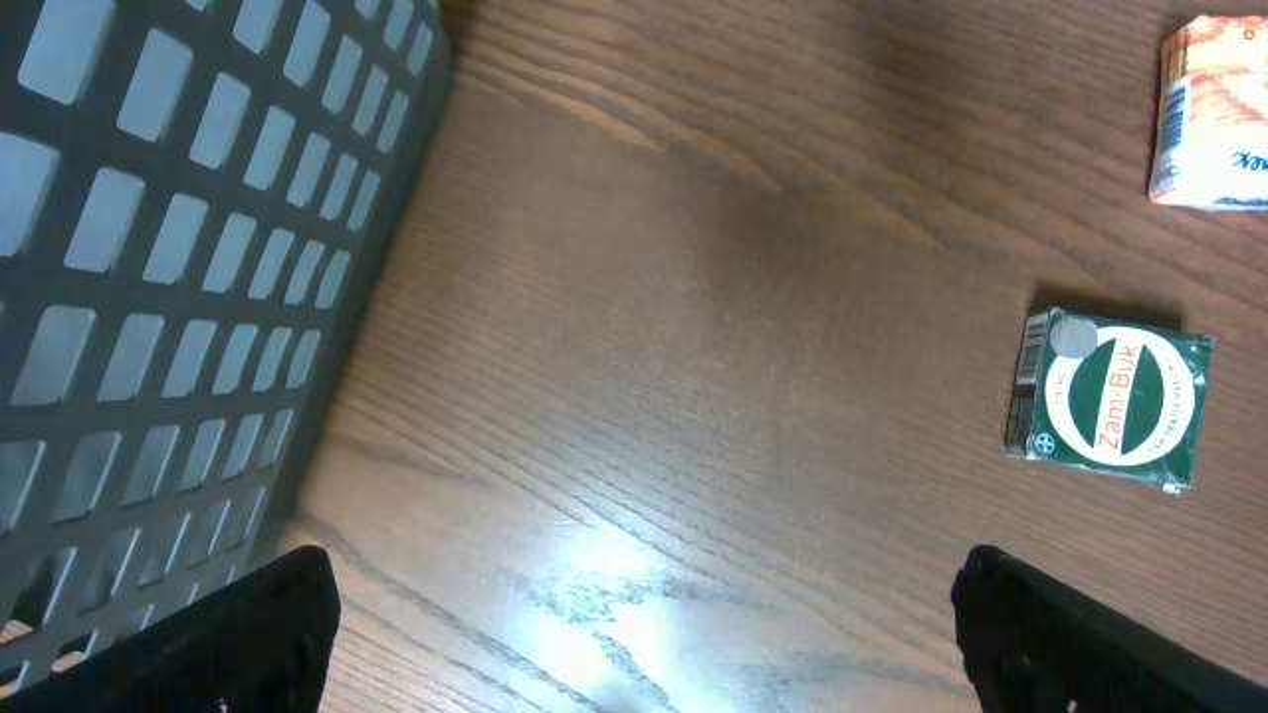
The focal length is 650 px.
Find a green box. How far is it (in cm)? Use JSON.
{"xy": [1112, 375], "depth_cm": 25.7}
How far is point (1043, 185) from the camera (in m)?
0.287
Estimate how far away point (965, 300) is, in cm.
28.9
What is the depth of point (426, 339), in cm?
32.0
